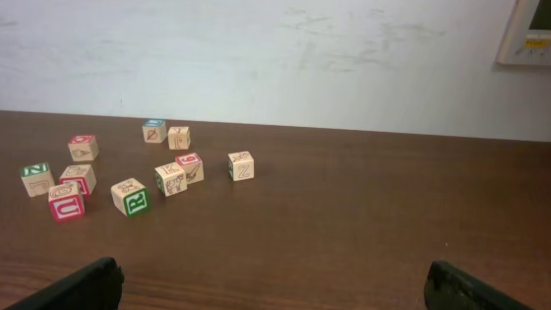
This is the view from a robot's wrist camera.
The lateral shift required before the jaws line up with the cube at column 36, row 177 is 12.0 inches left.
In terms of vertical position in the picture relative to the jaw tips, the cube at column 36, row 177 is further up.
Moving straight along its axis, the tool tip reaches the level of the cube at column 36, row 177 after 11.3 inches.
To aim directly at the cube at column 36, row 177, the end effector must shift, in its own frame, down.
